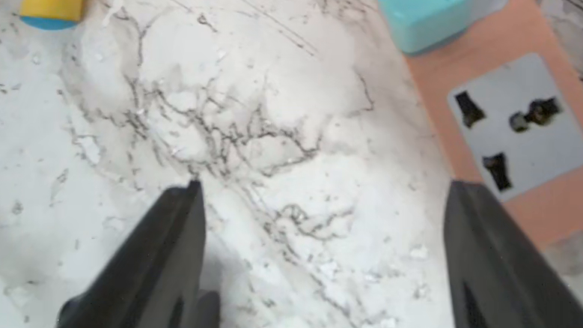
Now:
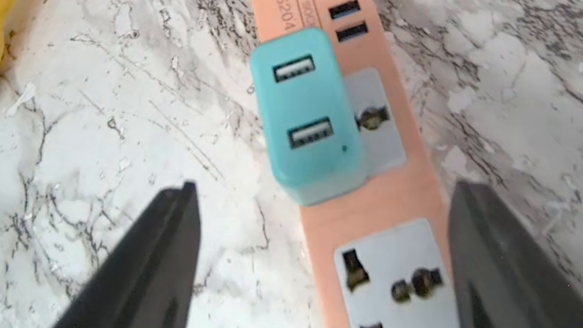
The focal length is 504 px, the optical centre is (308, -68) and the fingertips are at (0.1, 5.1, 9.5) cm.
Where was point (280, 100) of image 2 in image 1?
out of view
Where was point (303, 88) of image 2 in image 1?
out of view
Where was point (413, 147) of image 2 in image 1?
out of view
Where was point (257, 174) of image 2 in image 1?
[352, 44]
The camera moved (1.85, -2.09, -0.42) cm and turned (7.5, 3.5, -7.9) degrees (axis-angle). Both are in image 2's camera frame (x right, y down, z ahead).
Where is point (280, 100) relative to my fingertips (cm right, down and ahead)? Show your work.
Match in image 1: out of view, so can't triangulate
Depth by eye ≈ 14.6 cm
Right of the camera ≈ -0.8 cm
Down from the camera ≈ 4.6 cm
Offset = (right, down, depth) − fingertips = (-0.8, 4.6, 14.6) − (0.1, 5.1, 9.5) = (-0.9, -0.5, 5.1) cm
Between the fingers? no
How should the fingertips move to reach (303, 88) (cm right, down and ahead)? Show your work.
Match in image 1: out of view, so can't triangulate
Depth by eye ≈ 14.7 cm
Right of the camera ≈ -0.2 cm
Down from the camera ≈ 4.3 cm
Offset = (right, down, depth) − fingertips = (-0.2, 4.3, 14.7) − (0.1, 5.1, 9.5) = (-0.3, -0.8, 5.2) cm
Between the fingers? no
